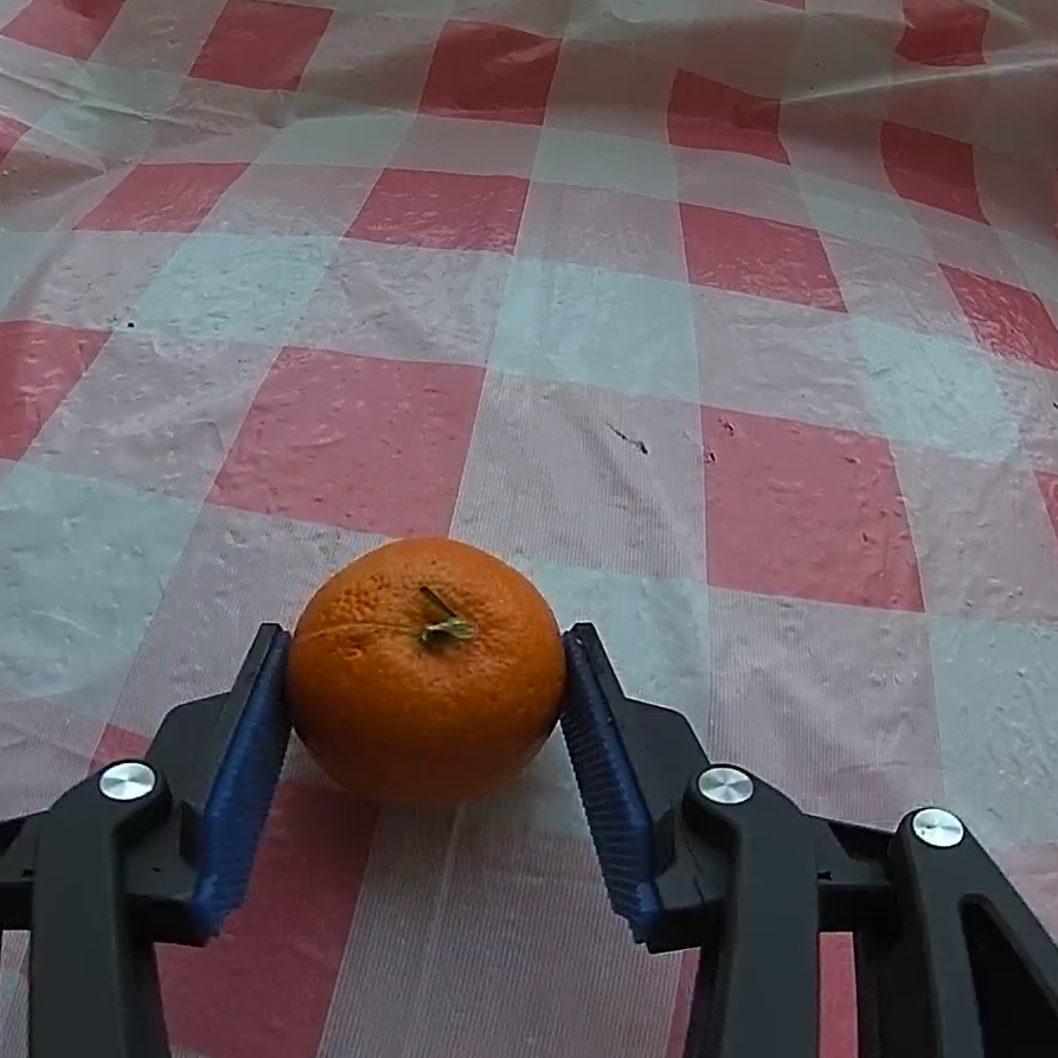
### Please work out how wide the orange is.
0.041 metres

### What's the distance to the orange from the camera position?
0.099 metres

